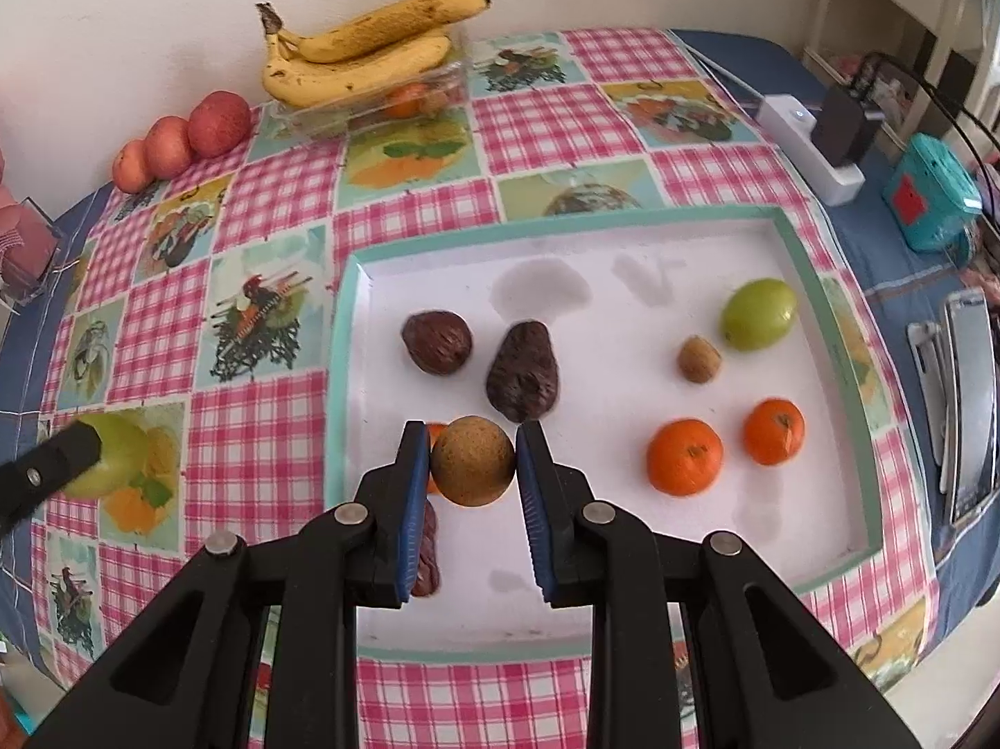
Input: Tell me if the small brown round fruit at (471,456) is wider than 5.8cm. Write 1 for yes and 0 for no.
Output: 0
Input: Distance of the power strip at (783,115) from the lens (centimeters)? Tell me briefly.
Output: The camera is 26.6cm from the power strip at (783,115).
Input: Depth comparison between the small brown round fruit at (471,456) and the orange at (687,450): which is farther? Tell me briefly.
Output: The orange is deeper.
